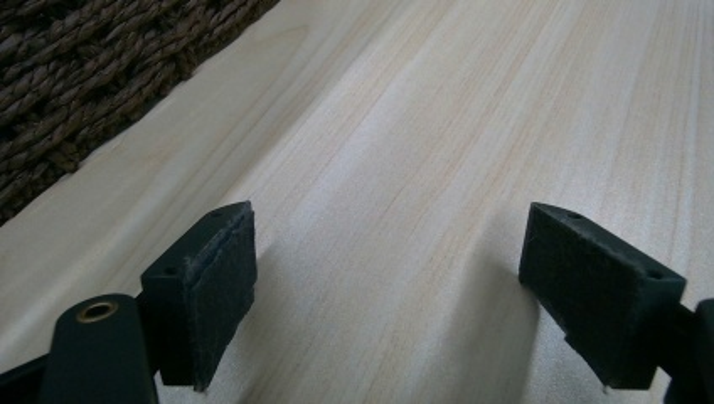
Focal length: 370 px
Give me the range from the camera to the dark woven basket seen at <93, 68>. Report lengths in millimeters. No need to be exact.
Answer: The dark woven basket seen at <93, 68> sits about 109 millimeters away.
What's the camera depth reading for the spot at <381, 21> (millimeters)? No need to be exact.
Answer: About 160 millimeters.
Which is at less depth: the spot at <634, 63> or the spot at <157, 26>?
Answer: Looks like the spot at <157, 26>.
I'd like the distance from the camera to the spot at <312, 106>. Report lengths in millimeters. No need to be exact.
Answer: I'd estimate 136 millimeters.
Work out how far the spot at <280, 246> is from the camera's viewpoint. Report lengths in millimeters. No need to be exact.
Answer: About 110 millimeters from the camera.
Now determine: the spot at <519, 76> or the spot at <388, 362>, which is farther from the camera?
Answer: That's the spot at <519, 76>.
